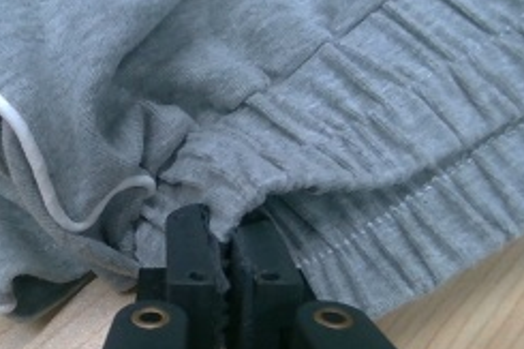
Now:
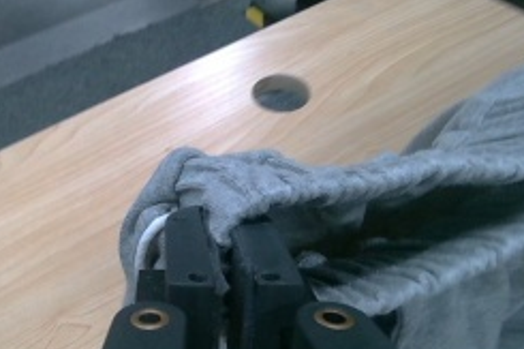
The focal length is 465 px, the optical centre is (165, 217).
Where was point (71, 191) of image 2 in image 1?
out of view
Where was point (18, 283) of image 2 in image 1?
out of view
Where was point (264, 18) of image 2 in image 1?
out of view
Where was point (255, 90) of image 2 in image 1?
out of view
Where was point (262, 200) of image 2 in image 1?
moved
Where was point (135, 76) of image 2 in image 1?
out of view
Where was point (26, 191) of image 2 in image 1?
out of view
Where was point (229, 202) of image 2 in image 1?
moved
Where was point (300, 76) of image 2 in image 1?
out of view
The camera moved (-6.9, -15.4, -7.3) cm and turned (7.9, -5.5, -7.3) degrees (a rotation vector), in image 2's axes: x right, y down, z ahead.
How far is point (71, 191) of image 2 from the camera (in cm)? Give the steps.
In image 1: out of view, so can't triangulate
Depth: about 36.1 cm
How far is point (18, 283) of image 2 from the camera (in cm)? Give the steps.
In image 1: out of view, so can't triangulate
Depth: about 31.8 cm
